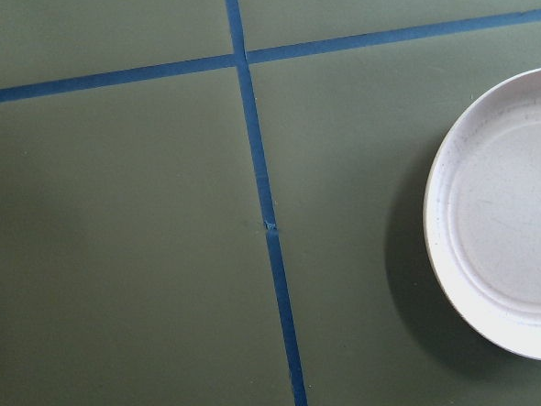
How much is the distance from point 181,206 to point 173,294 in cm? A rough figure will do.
They're about 7 centimeters apart.
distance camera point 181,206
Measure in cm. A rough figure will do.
Roughly 33 centimeters.
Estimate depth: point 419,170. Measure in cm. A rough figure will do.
34 centimeters or so.
